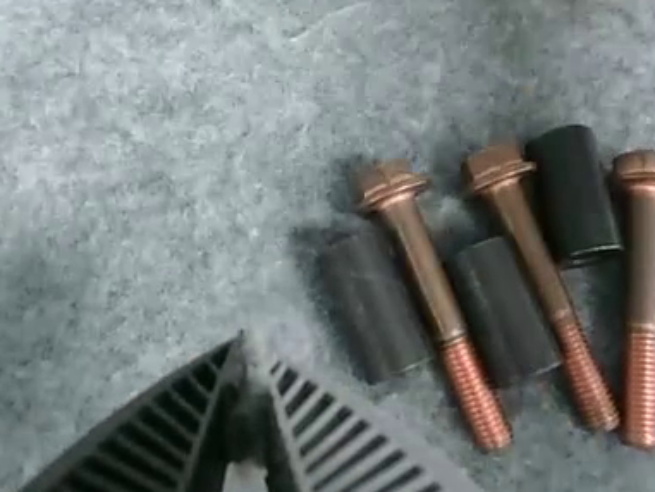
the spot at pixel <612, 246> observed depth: 19.0 cm
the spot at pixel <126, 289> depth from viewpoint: 18.6 cm
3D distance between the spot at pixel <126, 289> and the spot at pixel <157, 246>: 1.3 cm
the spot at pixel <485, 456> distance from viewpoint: 18.5 cm
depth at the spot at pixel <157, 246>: 19.0 cm
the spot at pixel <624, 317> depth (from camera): 19.7 cm
